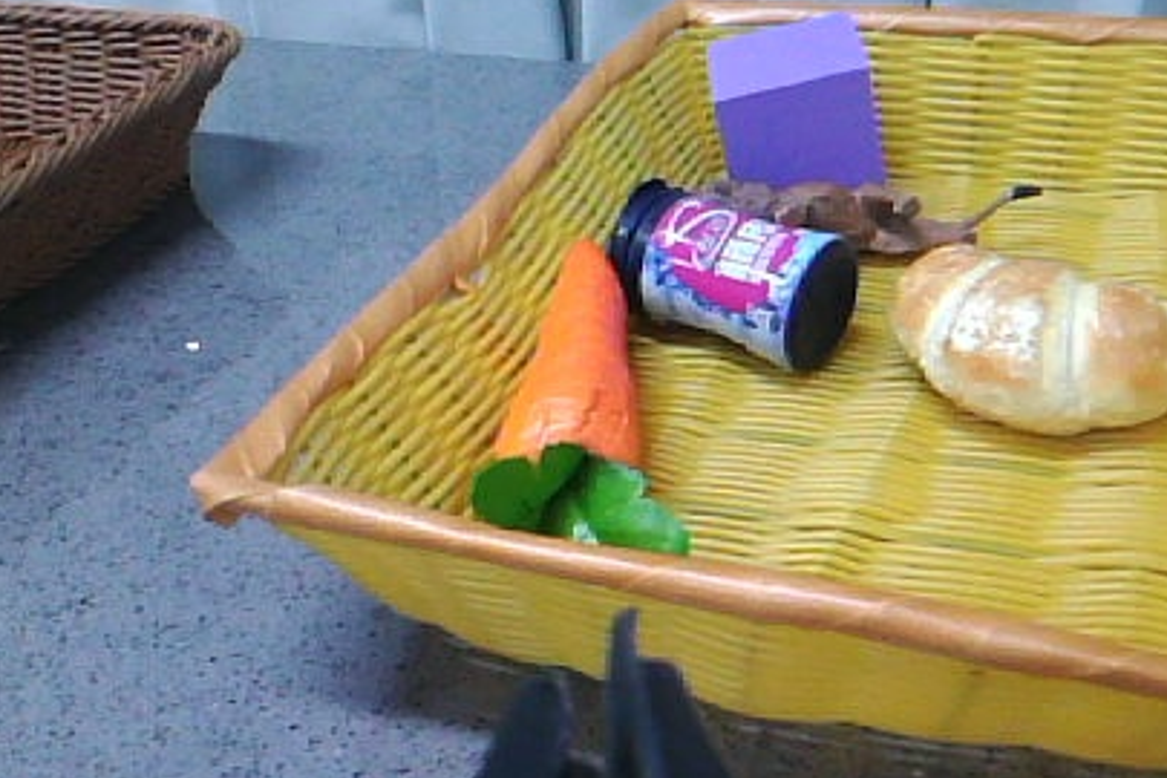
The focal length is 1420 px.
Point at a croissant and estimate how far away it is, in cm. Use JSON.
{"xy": [1041, 344], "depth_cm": 42.3}
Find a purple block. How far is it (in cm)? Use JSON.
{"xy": [790, 99], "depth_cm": 53.5}
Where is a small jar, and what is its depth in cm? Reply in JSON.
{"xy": [736, 275], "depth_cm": 47.4}
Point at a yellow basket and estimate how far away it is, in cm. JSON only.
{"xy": [868, 600], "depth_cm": 28.6}
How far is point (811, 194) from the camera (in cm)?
52.7
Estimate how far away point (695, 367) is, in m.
0.49
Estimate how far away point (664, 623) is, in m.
0.31
